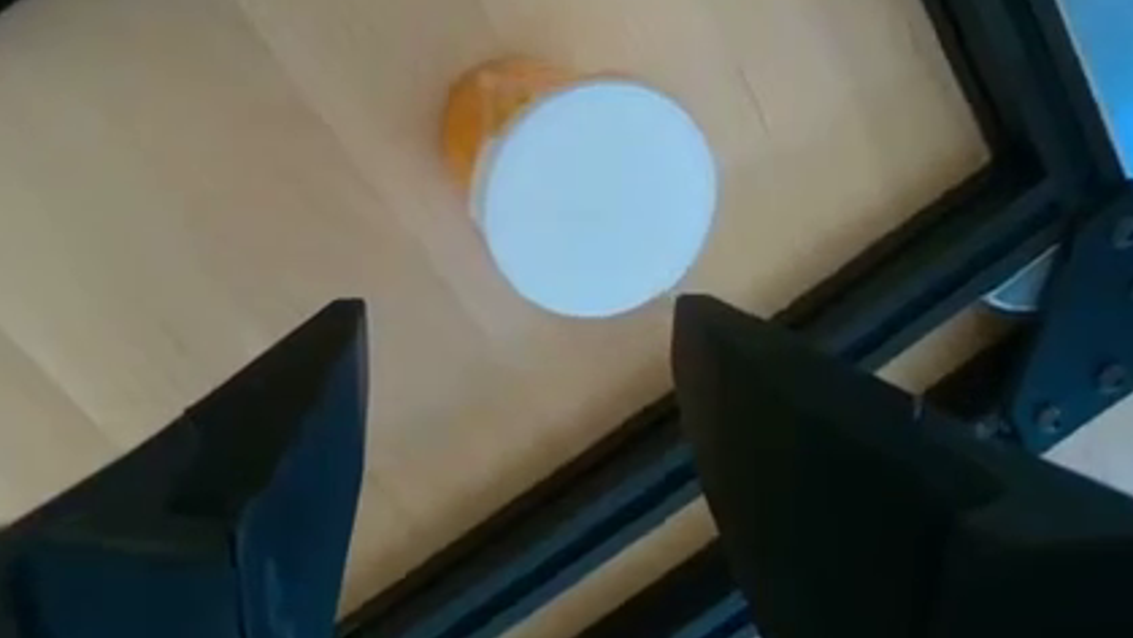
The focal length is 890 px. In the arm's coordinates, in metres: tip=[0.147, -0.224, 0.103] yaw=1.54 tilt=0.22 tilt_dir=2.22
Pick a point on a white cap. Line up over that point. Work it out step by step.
White cap: at (593, 198)
Going straight down, the gripper lands at: (405, 169)
Error right in the image ≈ 0.024 m
Error up in the image ≈ 0.007 m (as if seen from straight overhead; perspective puts the point's pixel below the landing spot)
Image right, in the arm's axes = (cos(yaw), sin(yaw)) = (cos(1.54), sin(1.54)) = (0.031, 1.000)
Image up, in the arm's axes = (-sin(yaw), cos(yaw)) = (-1.000, 0.031)
Move = error right · image right + error up · image up = 0.024 · (0.031, 1.000) + 0.007 · (-1.000, 0.031) = (-0.006, 0.024) m
Goal = tip + move = (0.147, -0.224) + (-0.006, 0.024) = (0.141, -0.200) m
Length of the move = √((-0.006)² + 0.024²) = 0.025 m
Lined up to begin with (within 0.02 m)? 0.025 ≥ 0.02, so no
